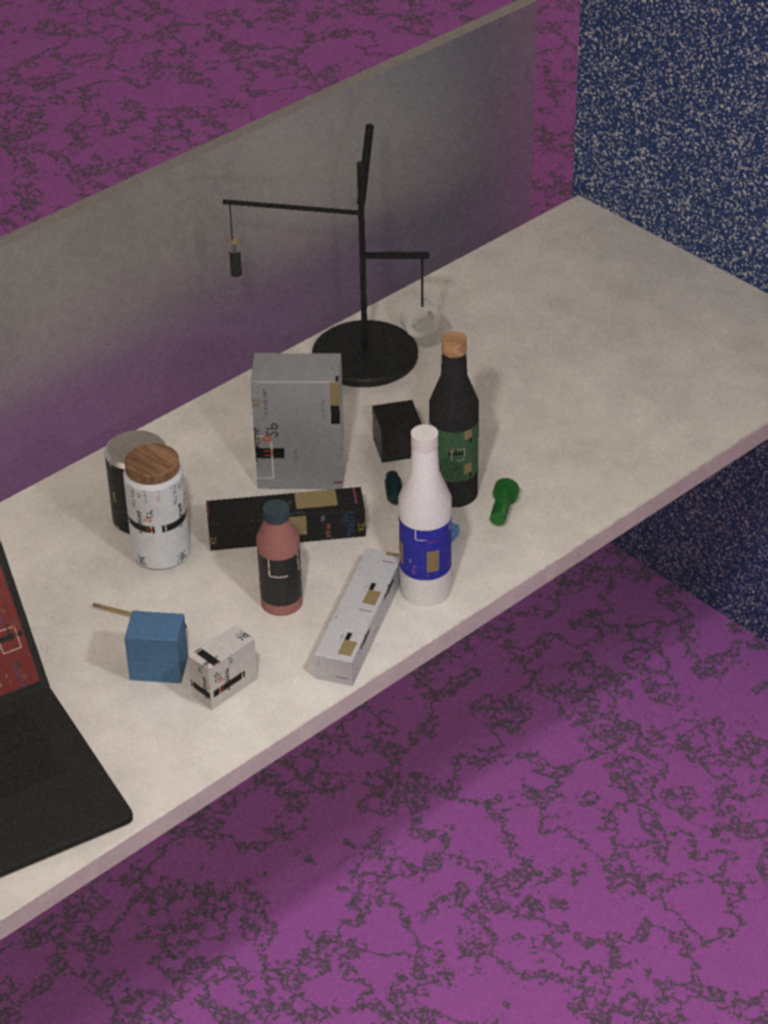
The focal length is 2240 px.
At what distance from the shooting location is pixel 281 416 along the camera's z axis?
2.695 metres

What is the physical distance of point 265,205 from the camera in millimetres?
2765

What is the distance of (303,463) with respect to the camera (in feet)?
8.990

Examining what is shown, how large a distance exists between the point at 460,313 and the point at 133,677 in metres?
0.812

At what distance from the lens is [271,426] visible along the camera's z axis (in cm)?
270.6

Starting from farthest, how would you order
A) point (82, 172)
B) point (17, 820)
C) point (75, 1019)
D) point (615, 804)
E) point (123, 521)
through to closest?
point (82, 172)
point (615, 804)
point (75, 1019)
point (123, 521)
point (17, 820)

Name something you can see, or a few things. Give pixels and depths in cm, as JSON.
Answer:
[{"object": "plug", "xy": [393, 486], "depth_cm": 273.4}, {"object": "box", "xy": [306, 515], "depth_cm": 266.2}]

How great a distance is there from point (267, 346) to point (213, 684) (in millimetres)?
811

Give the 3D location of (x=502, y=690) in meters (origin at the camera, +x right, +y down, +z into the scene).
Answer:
(0.178, 0.267, 3.354)

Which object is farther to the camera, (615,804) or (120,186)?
(615,804)

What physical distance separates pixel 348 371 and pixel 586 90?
1.909 ft

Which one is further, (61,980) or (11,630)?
(61,980)

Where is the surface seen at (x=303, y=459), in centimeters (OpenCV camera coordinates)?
(-9.8, -6.4, 273.6)

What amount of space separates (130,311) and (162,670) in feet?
2.031

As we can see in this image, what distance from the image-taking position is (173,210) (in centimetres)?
288.9

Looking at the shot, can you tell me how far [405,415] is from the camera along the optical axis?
2.793 meters

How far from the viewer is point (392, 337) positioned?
2.990m

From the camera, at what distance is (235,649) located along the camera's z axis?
245.3cm
